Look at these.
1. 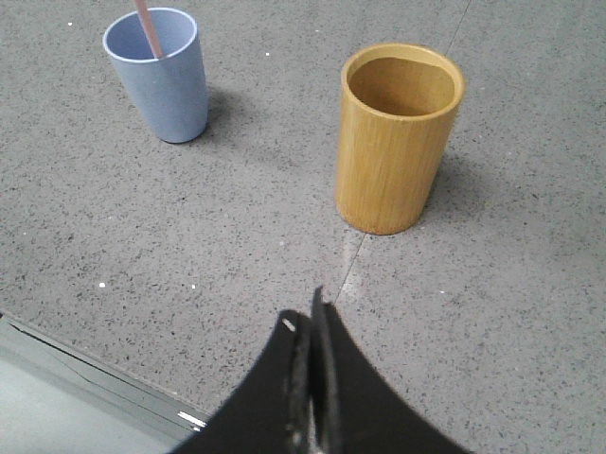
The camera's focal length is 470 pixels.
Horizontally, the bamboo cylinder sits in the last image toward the right.
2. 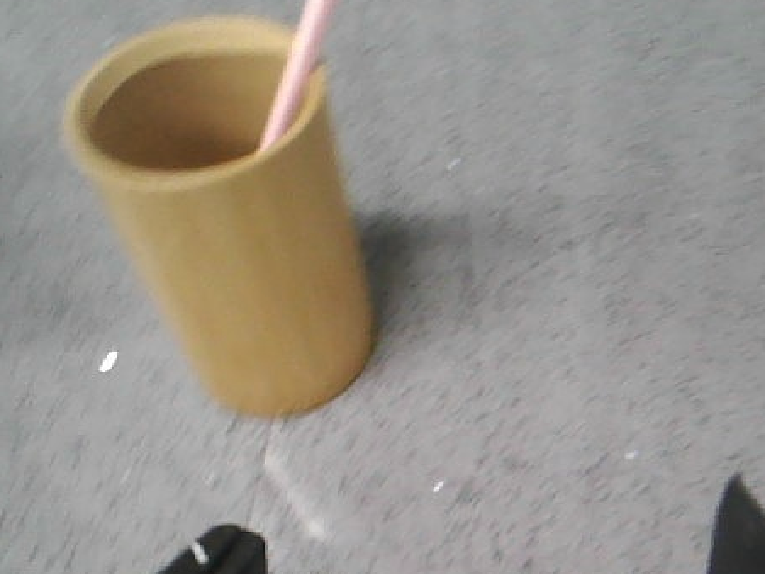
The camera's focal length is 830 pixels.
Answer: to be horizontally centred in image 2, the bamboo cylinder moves right.
